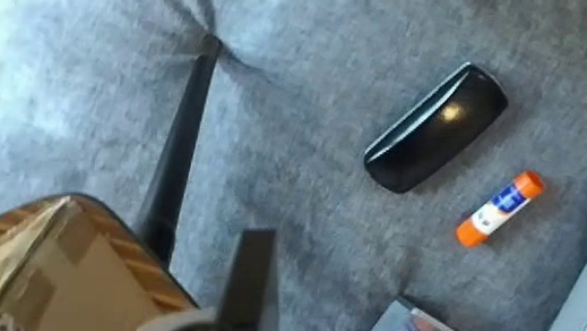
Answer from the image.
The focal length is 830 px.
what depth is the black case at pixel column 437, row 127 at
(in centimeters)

~81.0 cm.

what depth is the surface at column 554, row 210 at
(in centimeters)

~86.0 cm.

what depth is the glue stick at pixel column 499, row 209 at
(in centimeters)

~83.8 cm.

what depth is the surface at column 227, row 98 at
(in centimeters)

~84.6 cm.

